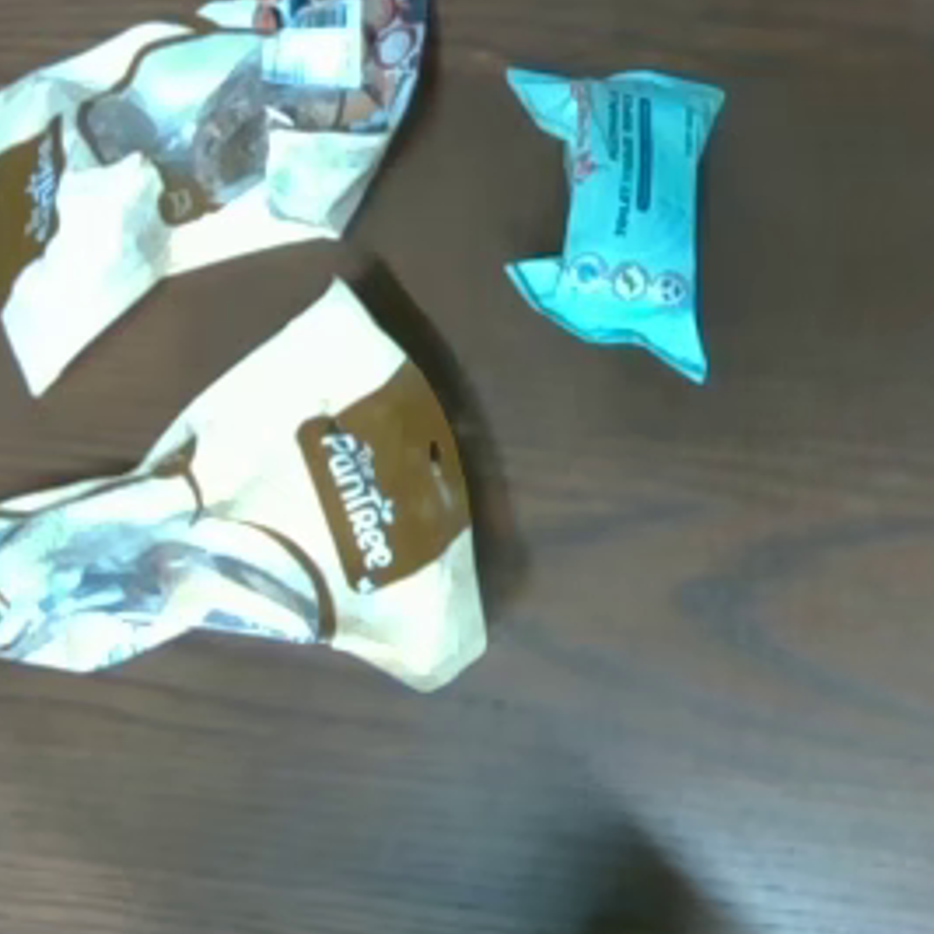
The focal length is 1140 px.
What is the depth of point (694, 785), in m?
0.40
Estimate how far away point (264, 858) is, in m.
0.42
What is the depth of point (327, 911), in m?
0.41
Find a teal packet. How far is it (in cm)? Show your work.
Pixel: (617, 288)
Edges: (599, 345), (616, 76)
Apparent size = √((616 − 599)² + (345 − 76)²) = 270 px
Physical size ≈ 10.5 cm
Distance = focal length × physical size / apparent size = 1140 × 10.5 / 270 = 44.3 cm
